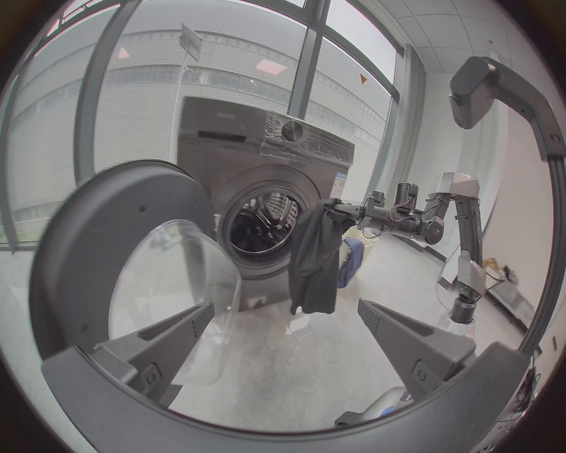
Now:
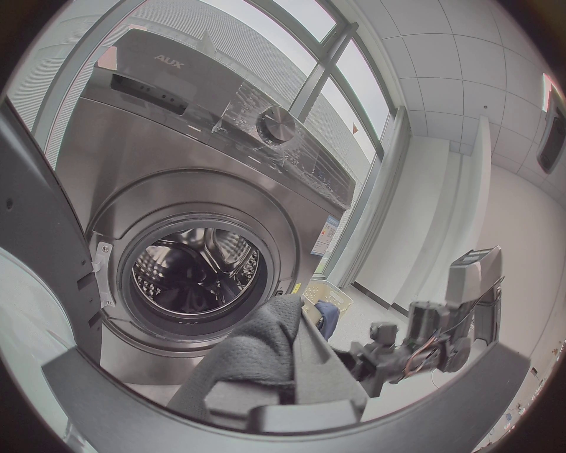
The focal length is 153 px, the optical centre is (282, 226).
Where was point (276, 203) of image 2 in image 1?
[301, 172]
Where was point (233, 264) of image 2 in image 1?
[278, 219]
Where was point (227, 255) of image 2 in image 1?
[273, 214]
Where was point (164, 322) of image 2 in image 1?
[246, 257]
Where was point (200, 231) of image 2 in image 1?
[253, 200]
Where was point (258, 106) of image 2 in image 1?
[279, 123]
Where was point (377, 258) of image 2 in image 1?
hidden
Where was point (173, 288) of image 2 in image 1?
[242, 241]
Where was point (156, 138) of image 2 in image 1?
[235, 157]
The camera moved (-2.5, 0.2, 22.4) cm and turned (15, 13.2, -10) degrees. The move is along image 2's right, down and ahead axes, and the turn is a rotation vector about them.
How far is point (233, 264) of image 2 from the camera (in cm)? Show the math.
Match in image 1: (278, 219)
Lens distortion: small
With the camera's turn undone = (278, 219) rotated by (-15, -13.2, 10) degrees = (239, 256)
Shift in y = 256 − 264 = -8 px, too small to triangulate
Estimated depth ≈ 62.7 cm
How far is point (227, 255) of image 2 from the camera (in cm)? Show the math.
Match in image 1: (273, 214)
Lens distortion: small
With the camera's turn undone = (273, 214) rotated by (-15, -13.2, 10) degrees = (235, 250)
Shift in x = 235 − 227 = 8 px, too small to triangulate
Estimated depth ≈ 59.6 cm
